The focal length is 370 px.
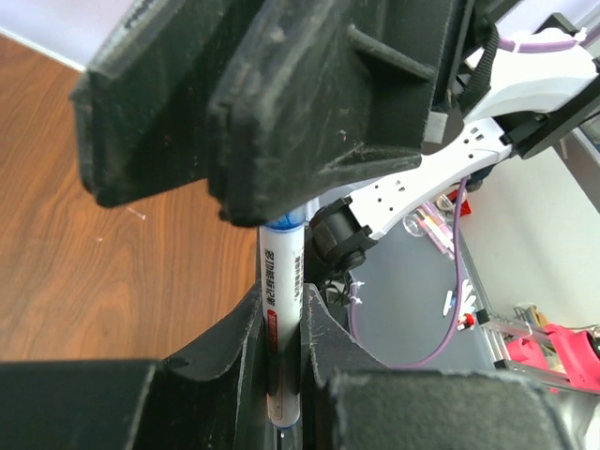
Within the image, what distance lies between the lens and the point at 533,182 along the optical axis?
2.41 m

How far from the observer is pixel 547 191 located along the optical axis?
7.593ft

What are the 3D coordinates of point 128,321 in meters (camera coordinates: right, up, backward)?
(-0.192, -0.101, -0.393)

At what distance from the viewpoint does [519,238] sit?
2.37 m

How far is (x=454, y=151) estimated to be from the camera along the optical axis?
1.410ft

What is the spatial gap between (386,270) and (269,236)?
0.65 meters

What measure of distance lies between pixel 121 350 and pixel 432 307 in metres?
0.58

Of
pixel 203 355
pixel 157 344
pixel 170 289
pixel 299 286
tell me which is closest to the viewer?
pixel 203 355

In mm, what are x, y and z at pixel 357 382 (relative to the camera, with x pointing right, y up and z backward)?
(5, -14, -33)

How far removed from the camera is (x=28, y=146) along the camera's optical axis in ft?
1.43

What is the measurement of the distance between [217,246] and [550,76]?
1.392 ft

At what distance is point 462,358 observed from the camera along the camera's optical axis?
70.0cm

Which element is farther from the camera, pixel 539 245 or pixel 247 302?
pixel 539 245

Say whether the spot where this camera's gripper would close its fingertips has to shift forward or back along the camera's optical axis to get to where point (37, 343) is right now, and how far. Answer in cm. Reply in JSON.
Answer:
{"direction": "forward", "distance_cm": 18.6}

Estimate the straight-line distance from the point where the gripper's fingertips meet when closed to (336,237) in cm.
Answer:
33.0

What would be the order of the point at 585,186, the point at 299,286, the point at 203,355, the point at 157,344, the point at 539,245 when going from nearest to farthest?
the point at 203,355 → the point at 299,286 → the point at 157,344 → the point at 585,186 → the point at 539,245

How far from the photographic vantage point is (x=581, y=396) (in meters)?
0.91

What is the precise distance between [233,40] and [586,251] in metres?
2.52

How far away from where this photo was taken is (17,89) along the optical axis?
470 millimetres

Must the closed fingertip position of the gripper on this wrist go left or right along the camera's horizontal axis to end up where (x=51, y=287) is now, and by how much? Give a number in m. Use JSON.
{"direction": "left", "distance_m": 0.250}

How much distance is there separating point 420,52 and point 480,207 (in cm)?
291.7

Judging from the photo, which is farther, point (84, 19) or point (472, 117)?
point (84, 19)

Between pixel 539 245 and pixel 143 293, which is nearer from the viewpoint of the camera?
pixel 143 293

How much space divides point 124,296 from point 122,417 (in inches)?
16.63

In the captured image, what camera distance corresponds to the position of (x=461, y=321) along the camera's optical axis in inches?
29.73

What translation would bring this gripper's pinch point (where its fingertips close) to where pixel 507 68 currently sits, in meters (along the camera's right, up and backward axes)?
(0.166, 0.149, -0.135)

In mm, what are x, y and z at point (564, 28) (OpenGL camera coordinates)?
(249, 192, -348)
